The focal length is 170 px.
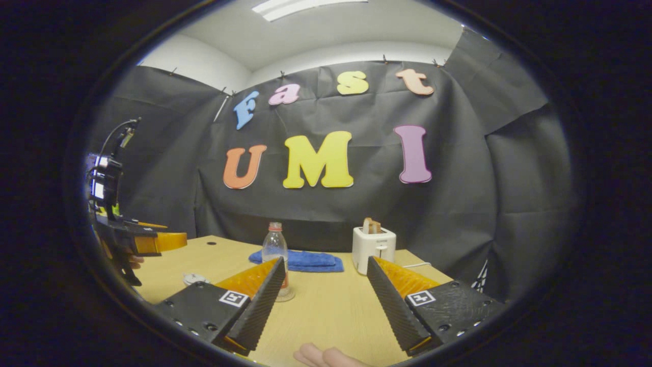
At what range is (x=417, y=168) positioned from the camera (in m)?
0.635

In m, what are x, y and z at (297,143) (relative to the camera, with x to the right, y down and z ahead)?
(-0.166, -0.272, 0.846)

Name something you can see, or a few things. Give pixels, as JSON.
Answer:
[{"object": "bottle", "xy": [275, 254]}]

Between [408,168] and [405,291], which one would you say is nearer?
[405,291]

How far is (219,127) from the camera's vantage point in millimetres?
1110

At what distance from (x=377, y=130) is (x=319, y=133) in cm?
30.6

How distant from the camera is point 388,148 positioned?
0.700 meters

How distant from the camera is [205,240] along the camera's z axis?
72.6 cm

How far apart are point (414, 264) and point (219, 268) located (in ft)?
2.382

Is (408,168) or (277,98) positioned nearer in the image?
(408,168)

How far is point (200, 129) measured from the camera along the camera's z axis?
1.021m

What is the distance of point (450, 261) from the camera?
0.515m

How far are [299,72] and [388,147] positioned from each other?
1030mm

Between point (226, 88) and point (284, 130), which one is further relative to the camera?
point (226, 88)

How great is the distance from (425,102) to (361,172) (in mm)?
605

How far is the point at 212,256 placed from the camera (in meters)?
0.528

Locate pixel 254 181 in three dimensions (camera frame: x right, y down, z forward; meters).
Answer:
(-0.420, -0.043, 0.869)

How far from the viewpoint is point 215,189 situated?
37.09 inches
